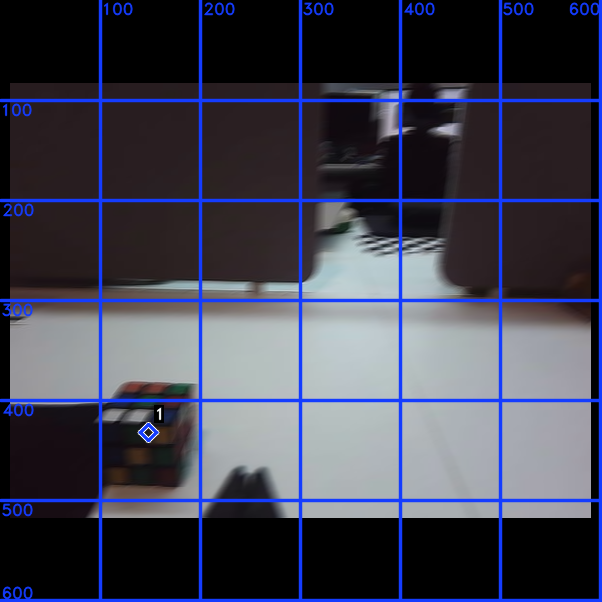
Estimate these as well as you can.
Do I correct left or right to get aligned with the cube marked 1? Left
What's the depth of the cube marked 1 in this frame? 32.1 cm
